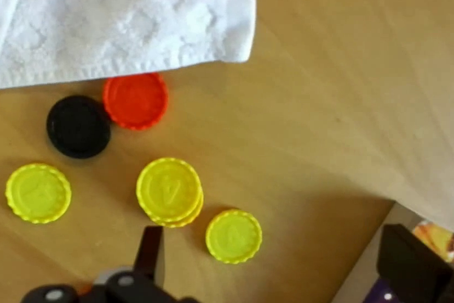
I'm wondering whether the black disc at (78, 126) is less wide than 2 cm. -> no
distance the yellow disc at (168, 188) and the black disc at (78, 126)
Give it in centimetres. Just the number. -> 5.5
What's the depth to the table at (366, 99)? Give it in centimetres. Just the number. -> 21.1
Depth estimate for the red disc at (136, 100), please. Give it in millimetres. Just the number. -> 199
